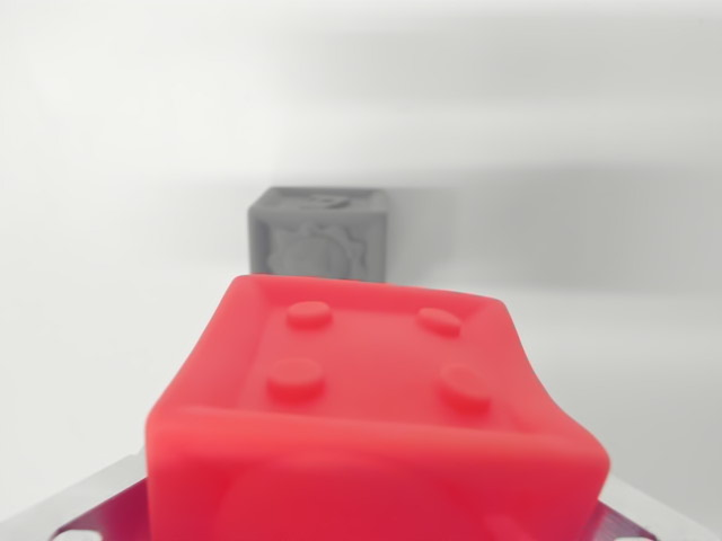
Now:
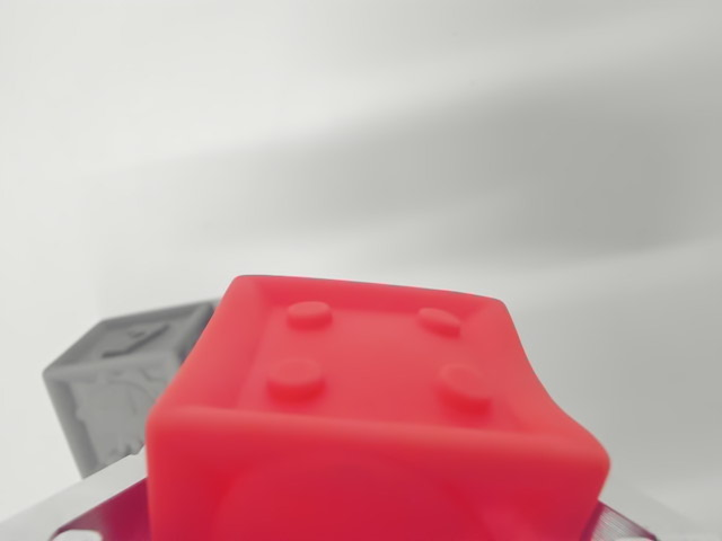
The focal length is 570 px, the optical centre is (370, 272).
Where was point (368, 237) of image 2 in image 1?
[557, 156]
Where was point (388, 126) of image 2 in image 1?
[610, 48]
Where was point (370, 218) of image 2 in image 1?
[565, 137]
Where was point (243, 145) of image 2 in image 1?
[465, 36]
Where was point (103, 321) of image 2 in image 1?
[274, 188]
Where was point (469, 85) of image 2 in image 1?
[697, 25]
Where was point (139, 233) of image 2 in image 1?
[336, 105]
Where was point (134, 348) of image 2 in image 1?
[334, 209]
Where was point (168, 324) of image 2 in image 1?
[349, 200]
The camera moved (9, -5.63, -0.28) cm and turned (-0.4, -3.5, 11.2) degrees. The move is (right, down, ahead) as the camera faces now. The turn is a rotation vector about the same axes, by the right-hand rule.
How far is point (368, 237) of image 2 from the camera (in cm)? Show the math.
Match in image 1: (557, 156)
Lens distortion: small
Without the rotation = (557, 156) rotated by (0.4, 3.5, -11.2) degrees = (569, 111)
Disparity in x = 569 - 368 = 201 px
Pixels from centre = 569 - 370 = 199 px
Depth = (focal length * move right - pixels from centre * move ahead) / disparity = (570 * 9 - 199 * (-0.28)) / 201 = (5130 - (-55.72)) / 201 = 5185.72 / 201 = 25.8 cm
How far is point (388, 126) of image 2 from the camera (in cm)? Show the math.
Match in image 1: (610, 48)
Lens distortion: small
Without the rotation = (610, 48) rotated by (0.4, 3.5, -11.2) degrees = (602, -10)
Disparity in x = 602 - 388 = 214 px
Pixels from centre = 602 - 370 = 232 px
Depth = (focal length * move right - pixels from centre * move ahead) / disparity = (570 * 9 - 232 * (-0.28)) / 214 = (5130 - (-64.96)) / 214 = 5194.96 / 214 = 24.3 cm
